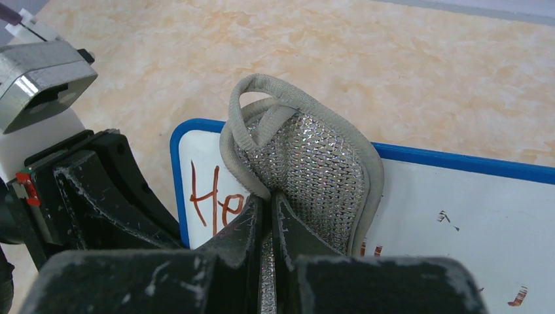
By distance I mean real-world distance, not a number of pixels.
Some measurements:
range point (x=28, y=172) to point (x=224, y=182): 10 centimeters
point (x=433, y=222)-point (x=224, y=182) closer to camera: point (x=433, y=222)
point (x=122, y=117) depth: 41 centimeters
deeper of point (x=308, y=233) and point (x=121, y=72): point (x=121, y=72)
